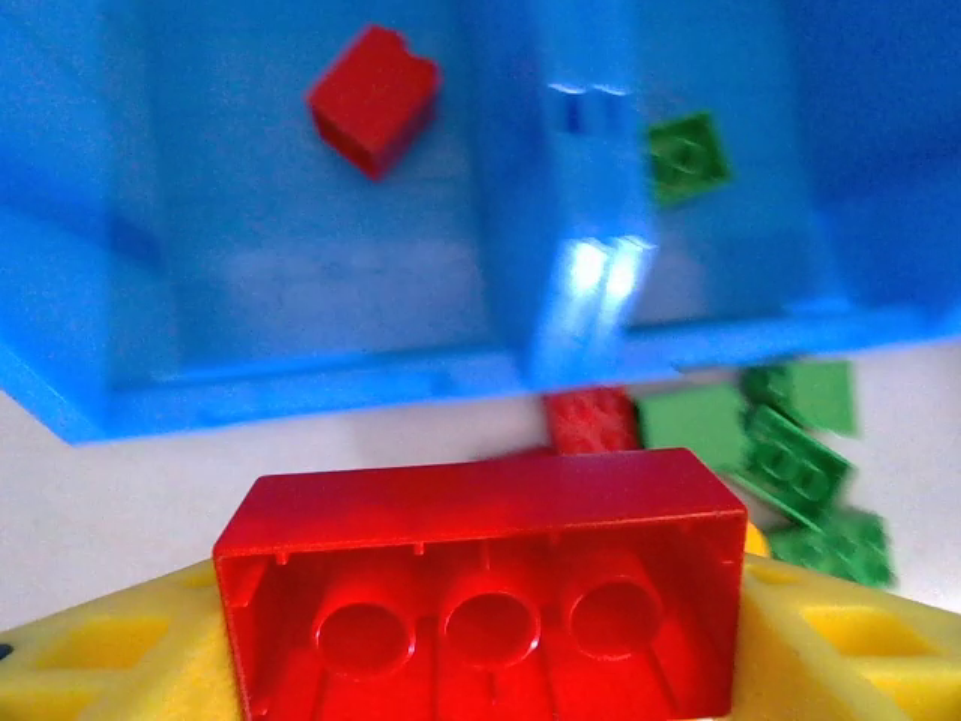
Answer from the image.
Please state the horizontal and vertical adjustment that aligns the gripper's axis with the long red lego. (in cm) Return JSON. Use signs: + is right and down.
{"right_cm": -0.1, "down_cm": -1.9}

In this image, is the small red brick less than 40 centimeters from the tips of the fingers? Return JSON.
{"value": true}

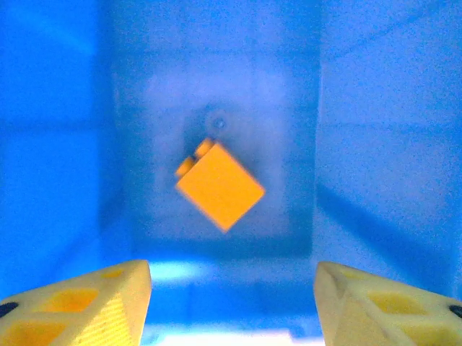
In this image, is the orange brick less than 10 centimeters from the tips of the fingers? Return JSON.
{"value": true}

